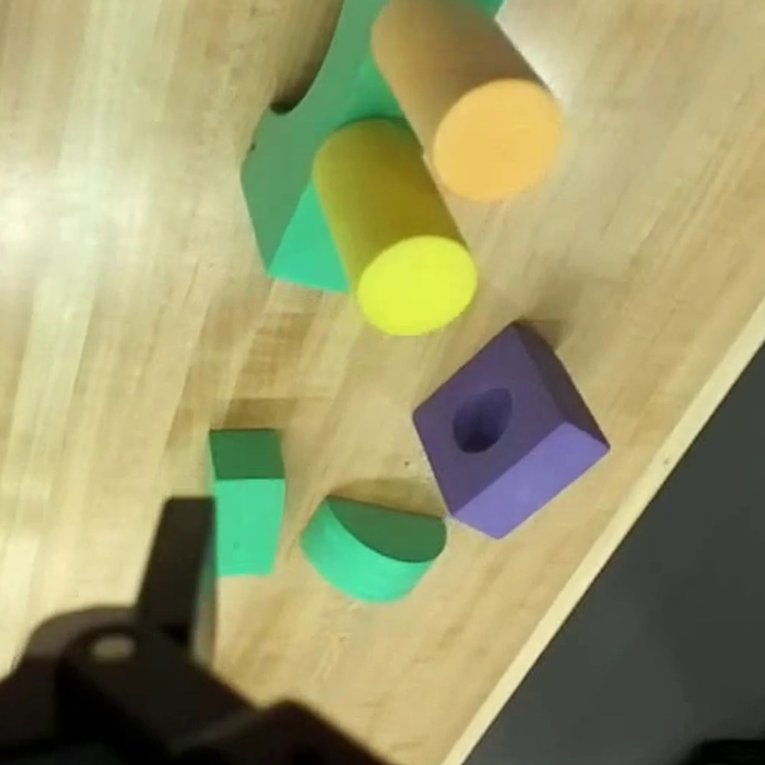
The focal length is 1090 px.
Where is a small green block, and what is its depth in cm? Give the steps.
Position in the image: (247, 453)
Opposite edges: (245, 429), (251, 574)
Apparent span = sqrt((251 - 245)^2 + (574 - 429)^2) = 145 px
True span ≈ 7.8 cm
Distance from the camera = focal length * true span / apparent span = 1090 * 7.8 / 145 = 58.6 cm
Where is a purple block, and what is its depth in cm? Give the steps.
Position in the image: (504, 424)
Opposite edges: (439, 485), (571, 379)
Apparent span = sqrt((571 - 439)^2 + (485 - 379)^2) = 169 px
True span ≈ 8.3 cm
Distance from the camera = focal length * true span / apparent span = 1090 * 8.3 / 169 = 53.5 cm
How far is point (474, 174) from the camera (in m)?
0.312
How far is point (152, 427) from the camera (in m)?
0.547
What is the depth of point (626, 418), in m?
0.613
